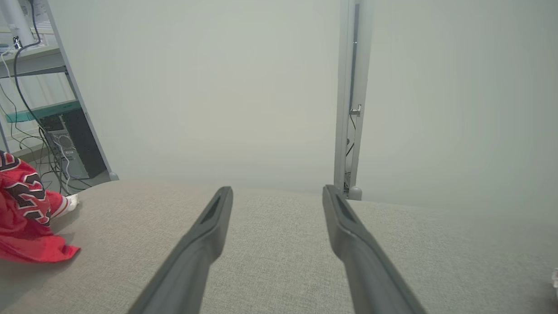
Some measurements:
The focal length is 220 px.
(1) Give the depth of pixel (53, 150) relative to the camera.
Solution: Its depth is about 1.464 m.
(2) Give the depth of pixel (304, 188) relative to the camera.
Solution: Its depth is about 0.770 m.
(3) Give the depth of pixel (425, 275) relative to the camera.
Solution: Its depth is about 0.259 m.
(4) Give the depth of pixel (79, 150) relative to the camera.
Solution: Its depth is about 1.505 m.
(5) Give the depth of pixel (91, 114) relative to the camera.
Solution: Its depth is about 0.888 m.
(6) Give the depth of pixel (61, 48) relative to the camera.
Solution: Its depth is about 0.801 m.
